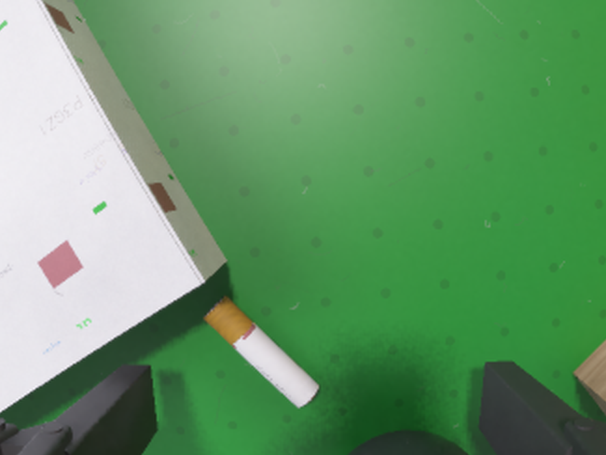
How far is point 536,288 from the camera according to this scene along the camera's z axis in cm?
16.8

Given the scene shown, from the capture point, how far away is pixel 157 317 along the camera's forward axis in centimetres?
17.4

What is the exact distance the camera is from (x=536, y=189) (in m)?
0.165

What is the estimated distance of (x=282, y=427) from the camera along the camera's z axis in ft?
0.579

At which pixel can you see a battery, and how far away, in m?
(261, 351), 0.163 m

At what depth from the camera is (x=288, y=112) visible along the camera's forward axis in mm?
165

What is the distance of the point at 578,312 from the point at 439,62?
0.100 meters

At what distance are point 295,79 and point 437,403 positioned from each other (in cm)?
12.1

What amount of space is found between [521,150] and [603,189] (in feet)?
0.114

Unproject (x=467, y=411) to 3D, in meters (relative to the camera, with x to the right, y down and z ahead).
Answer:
(0.060, 0.065, 0.173)

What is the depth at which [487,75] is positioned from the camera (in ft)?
0.530

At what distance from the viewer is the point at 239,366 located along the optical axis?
17.5cm

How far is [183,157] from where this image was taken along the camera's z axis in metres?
0.168

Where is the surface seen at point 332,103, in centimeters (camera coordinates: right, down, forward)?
(0.9, -4.0, 16.5)
